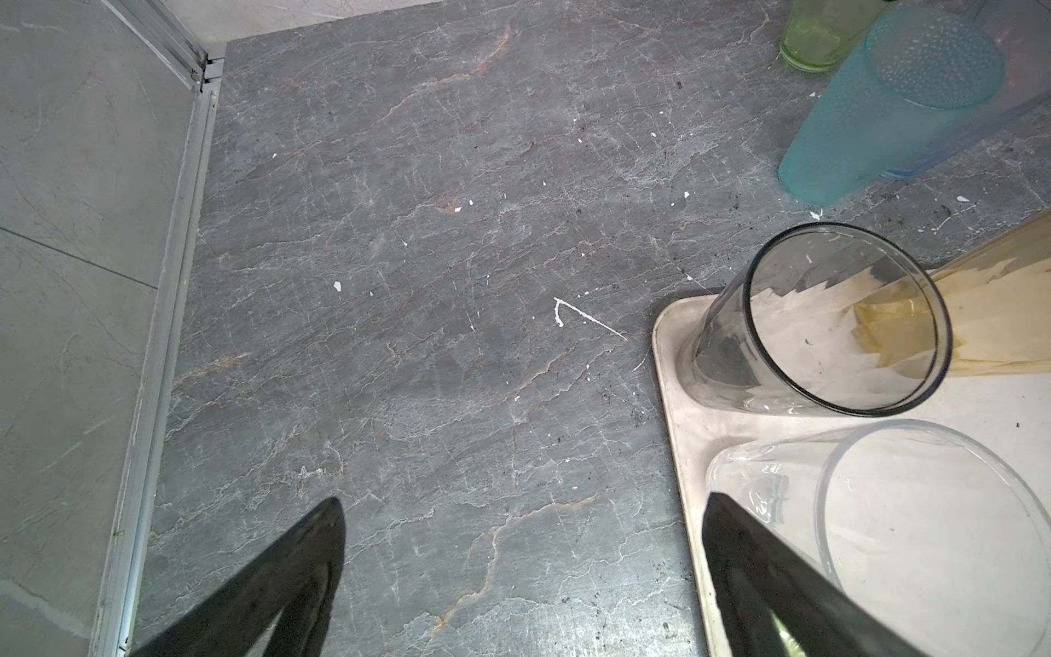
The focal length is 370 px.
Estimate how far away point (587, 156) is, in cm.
36.2
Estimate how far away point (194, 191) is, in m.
0.396
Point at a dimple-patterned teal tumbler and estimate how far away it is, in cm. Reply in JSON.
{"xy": [921, 74], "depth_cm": 22.9}
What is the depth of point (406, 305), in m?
0.331
